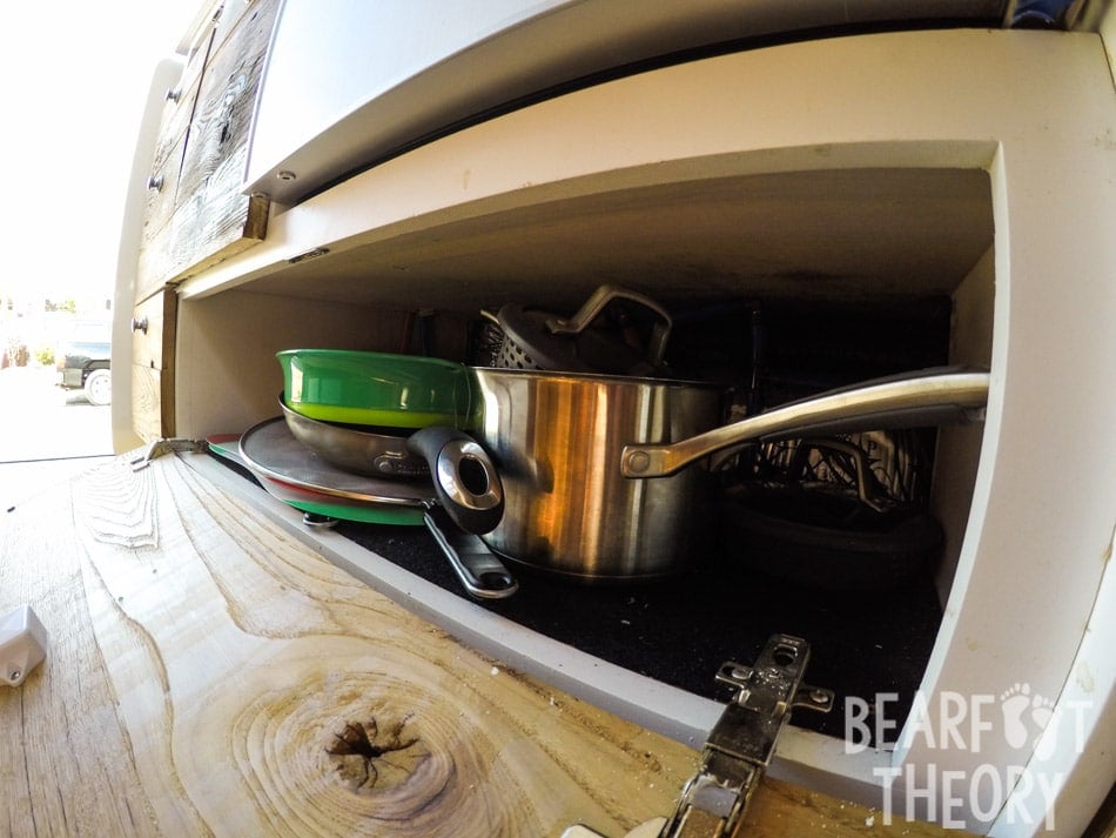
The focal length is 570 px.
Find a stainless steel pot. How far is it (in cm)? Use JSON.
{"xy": [643, 453], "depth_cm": 34.8}
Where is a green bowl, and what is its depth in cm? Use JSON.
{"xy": [375, 387], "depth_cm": 53.2}
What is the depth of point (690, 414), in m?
0.365
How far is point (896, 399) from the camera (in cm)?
24.4
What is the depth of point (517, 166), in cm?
31.1
